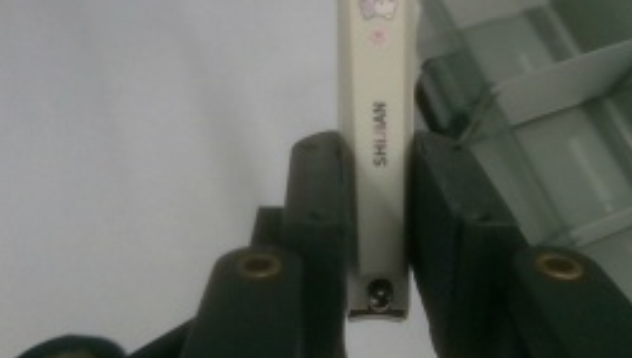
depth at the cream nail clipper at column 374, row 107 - 8.7 cm
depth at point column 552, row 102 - 19.5 cm
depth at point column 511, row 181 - 16.7 cm
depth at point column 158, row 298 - 18.6 cm
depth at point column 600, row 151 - 20.2 cm
